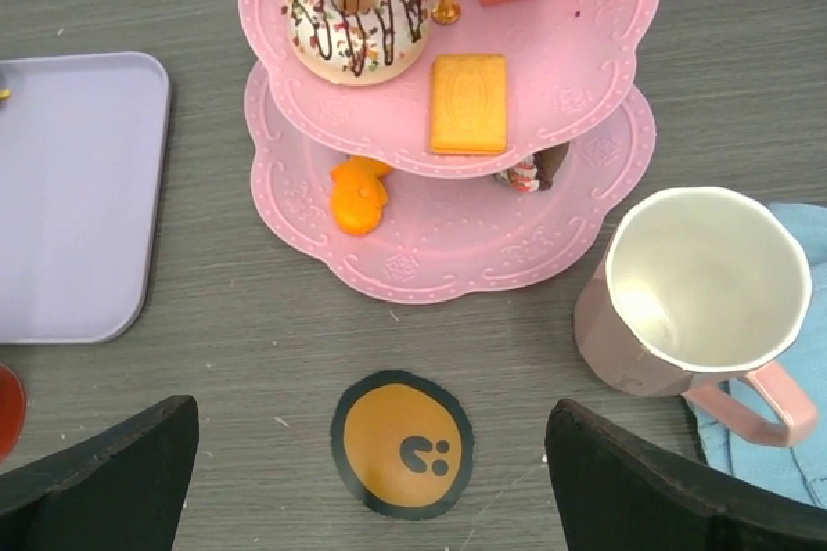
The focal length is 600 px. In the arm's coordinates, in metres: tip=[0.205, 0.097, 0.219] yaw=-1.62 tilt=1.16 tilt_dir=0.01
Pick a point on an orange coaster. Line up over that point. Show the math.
Orange coaster: at (405, 443)
Spot straight below the gripper: (420, 468)
Gap right in the image ~ -0.009 m
Gap up in the image ~ 0.015 m
Image right, in the arm's axes = (cos(yaw), sin(yaw)) = (cos(-1.62), sin(-1.62)) = (-0.049, -0.999)
Image up, in the arm's axes = (-sin(yaw), cos(yaw)) = (0.999, -0.049)
Move = gap right * image right + gap up * image up = -0.009 * (-0.049, -0.999) + 0.015 * (0.999, -0.049) = (0.015, 0.008) m
Goal = tip + move = (0.205, 0.097) + (0.015, 0.008) = (0.220, 0.105) m
Distance to move = sqrt(0.015**2 + 0.008**2) = 0.017 m
Lined up already (within 0.02 m)? 0.017 < 0.02, so yes
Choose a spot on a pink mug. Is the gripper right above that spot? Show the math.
Pink mug: at (701, 291)
Spot straight below the gripper: (420, 468)
Gap right in the image ~ 0.154 m
Gap up in the image ~ 0.087 m
Image right, in the arm's axes = (cos(yaw), sin(yaw)) = (cos(-1.62), sin(-1.62)) = (-0.049, -0.999)
Image up, in the arm's axes = (-sin(yaw), cos(yaw)) = (0.999, -0.049)
Move = gap right * image right + gap up * image up = 0.154 * (-0.049, -0.999) + 0.087 * (0.999, -0.049) = (0.079, -0.158) m
Goal = tip + move = (0.205, 0.097) + (0.079, -0.158) = (0.284, -0.061) m
Distance to move = sqrt(0.079**2 + (-0.158)**2) = 0.177 m
Lined up (within 0.02 m)? 0.177 >= 0.02, so no
